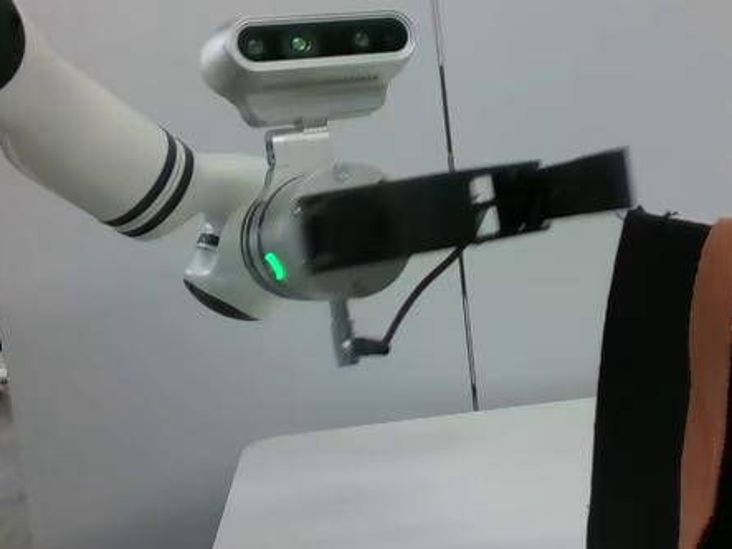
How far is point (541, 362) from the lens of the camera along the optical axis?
33.57 inches

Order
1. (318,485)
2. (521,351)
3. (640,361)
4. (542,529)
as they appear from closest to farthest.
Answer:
1. (640,361)
2. (542,529)
3. (318,485)
4. (521,351)

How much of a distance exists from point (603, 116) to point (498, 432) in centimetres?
27.4

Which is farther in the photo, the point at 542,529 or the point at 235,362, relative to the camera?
the point at 235,362

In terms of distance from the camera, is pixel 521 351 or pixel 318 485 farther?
pixel 521 351

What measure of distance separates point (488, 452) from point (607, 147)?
10.67 inches

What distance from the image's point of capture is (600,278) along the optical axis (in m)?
0.84

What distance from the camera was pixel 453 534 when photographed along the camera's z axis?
0.62 meters

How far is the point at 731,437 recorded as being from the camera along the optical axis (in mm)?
328

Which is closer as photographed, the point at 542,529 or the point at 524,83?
the point at 542,529

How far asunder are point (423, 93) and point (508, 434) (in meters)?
0.28

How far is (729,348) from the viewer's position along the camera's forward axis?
1.066ft

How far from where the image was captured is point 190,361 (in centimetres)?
87.1

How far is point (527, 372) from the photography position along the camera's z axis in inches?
33.62

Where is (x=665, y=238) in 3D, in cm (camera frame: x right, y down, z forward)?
(11.1, -1.3, 36.7)

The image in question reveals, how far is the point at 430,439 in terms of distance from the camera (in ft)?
2.64

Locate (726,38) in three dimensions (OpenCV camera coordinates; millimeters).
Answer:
(297, -195, 808)

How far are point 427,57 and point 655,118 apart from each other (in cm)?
19.7

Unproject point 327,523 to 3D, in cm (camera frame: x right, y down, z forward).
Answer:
(-2.4, 16.3, 66.7)

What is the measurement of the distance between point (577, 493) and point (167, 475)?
1.270ft

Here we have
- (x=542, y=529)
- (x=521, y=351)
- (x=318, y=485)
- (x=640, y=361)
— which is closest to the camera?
(x=640, y=361)

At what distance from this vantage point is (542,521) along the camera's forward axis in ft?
2.06

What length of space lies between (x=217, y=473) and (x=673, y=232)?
0.61 metres
